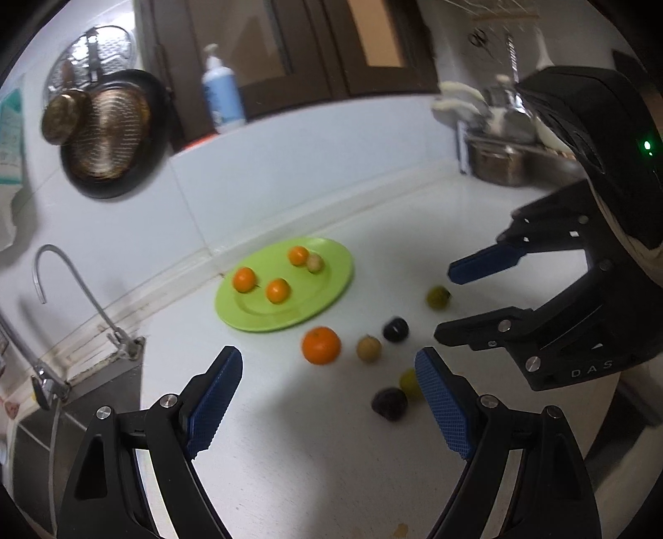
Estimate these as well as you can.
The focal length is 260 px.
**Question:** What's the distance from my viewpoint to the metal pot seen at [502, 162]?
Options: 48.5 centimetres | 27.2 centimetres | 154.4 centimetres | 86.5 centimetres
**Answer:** 48.5 centimetres

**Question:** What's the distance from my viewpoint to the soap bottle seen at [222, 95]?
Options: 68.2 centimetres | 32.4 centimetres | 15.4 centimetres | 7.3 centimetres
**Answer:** 32.4 centimetres

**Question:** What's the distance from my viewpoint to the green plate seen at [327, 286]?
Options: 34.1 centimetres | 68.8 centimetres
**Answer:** 34.1 centimetres

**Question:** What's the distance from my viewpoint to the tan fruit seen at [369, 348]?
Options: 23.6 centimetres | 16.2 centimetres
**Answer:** 23.6 centimetres

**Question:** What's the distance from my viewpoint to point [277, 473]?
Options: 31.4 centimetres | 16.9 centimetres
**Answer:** 16.9 centimetres

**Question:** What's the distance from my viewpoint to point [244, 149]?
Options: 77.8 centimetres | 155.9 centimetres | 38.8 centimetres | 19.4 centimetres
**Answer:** 38.8 centimetres

